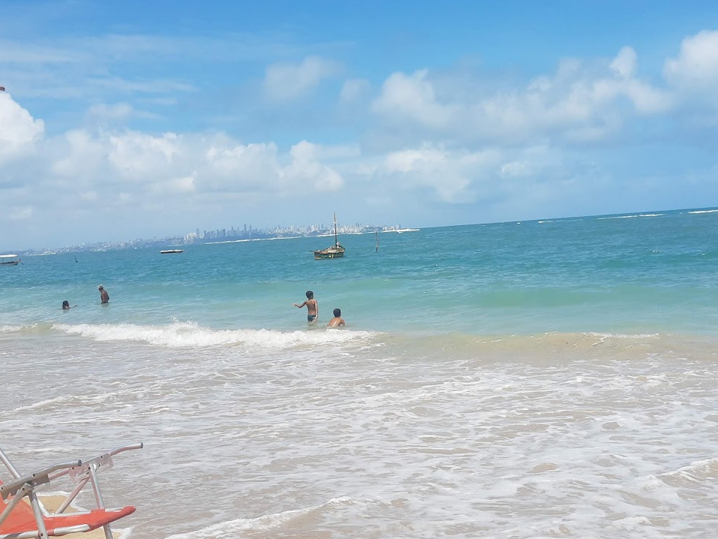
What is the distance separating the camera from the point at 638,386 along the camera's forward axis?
10389mm

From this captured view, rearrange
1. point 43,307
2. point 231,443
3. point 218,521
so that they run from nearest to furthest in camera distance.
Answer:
point 218,521 < point 231,443 < point 43,307

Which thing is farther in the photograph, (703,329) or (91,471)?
(703,329)

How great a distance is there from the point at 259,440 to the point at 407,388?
3.25 m

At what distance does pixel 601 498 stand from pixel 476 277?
1146 inches

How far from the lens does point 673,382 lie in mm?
10614

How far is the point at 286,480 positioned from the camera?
22.7 ft

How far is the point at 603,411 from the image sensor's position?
903cm

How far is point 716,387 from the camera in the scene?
33.2ft

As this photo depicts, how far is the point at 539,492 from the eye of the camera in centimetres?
621

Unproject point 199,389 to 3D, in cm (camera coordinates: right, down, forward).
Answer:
(-249, 189, 1219)

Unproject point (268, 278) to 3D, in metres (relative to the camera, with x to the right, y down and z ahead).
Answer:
(-5.30, 0.56, 45.61)

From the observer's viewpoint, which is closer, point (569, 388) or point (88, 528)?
point (88, 528)

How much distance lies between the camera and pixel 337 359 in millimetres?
14775

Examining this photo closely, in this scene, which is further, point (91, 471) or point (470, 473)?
point (470, 473)

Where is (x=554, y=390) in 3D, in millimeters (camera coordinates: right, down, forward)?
(2657, 1650, 10431)

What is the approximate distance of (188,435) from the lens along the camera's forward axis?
358 inches

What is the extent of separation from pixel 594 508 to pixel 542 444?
1.95m

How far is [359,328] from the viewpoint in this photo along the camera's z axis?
19.7 meters

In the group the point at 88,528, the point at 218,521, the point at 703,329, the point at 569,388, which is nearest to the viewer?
the point at 88,528

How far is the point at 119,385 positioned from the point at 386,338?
20.2 ft

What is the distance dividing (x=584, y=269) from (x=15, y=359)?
24612 millimetres

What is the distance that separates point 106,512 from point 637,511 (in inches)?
147
